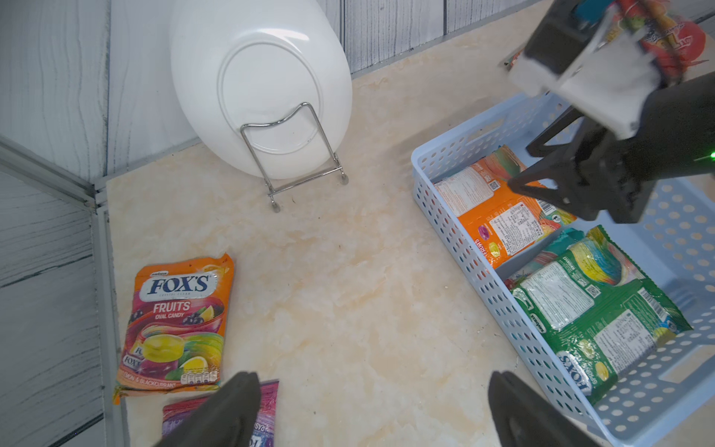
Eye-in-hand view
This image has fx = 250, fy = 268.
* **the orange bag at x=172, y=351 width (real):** 12.2 cm.
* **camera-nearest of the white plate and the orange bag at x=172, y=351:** The white plate.
